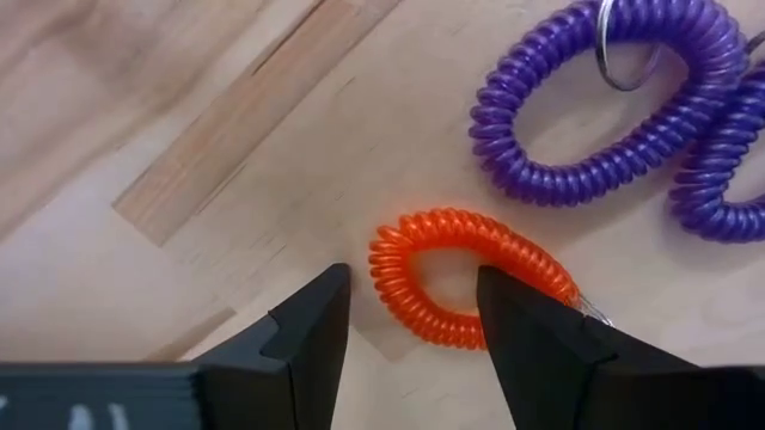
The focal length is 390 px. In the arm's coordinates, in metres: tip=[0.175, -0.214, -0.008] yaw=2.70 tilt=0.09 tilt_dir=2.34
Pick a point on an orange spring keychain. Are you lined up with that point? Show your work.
Orange spring keychain: pixel (465, 277)
Spot straight below the gripper: (421, 286)
Gap right in the image ≈ 0.013 m
Gap up in the image ≈ 0.002 m
Image right, in the arm's axes = (cos(yaw), sin(yaw)) = (cos(2.70), sin(2.70)) = (-0.904, 0.427)
Image up, in the arm's axes = (-sin(yaw), cos(yaw)) = (-0.427, -0.904)
Move = gap right × image right + gap up × image up = 0.013 × (-0.904, 0.427) + 0.002 × (-0.427, -0.904) = (-0.013, 0.004) m
New position = tip + move = (0.175, -0.214) + (-0.013, 0.004) = (0.162, -0.210) m
Distance to move = √((-0.013)² + 0.004²) = 0.014 m
Lined up (within 0.02 m)? 0.014 < 0.02, so yes
